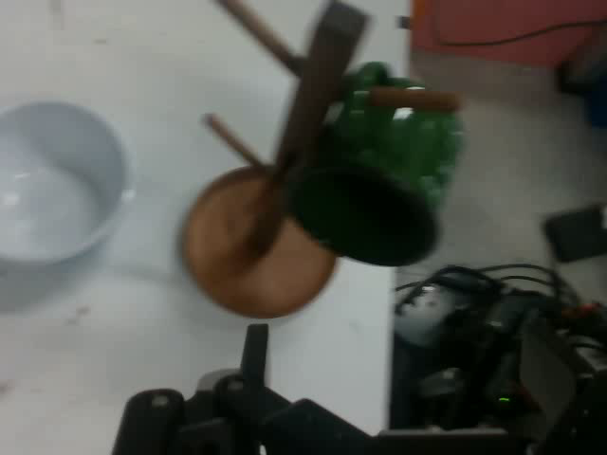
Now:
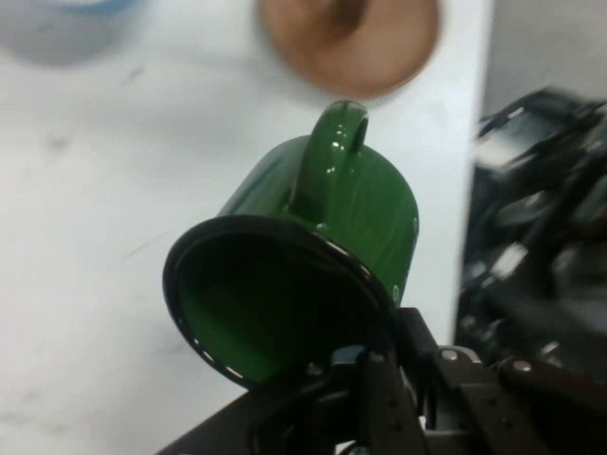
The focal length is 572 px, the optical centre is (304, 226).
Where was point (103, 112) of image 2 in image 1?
[54, 349]
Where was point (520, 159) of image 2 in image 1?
[435, 331]
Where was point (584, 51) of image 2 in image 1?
[481, 224]
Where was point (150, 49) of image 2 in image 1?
[101, 288]
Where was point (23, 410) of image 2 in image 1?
out of view
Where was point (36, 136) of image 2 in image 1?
out of view
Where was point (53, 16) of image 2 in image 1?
[11, 262]
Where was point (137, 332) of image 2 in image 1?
out of view
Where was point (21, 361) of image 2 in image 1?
out of view
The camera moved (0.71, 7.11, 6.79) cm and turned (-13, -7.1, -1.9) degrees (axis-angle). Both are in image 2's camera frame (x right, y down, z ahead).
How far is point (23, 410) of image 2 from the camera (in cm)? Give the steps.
Same point in image 1: out of view, so can't triangulate
Depth by eye ≈ 42.7 cm
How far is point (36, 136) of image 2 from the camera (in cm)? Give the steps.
Same point in image 1: out of view, so can't triangulate
Depth by eye ≈ 44.1 cm
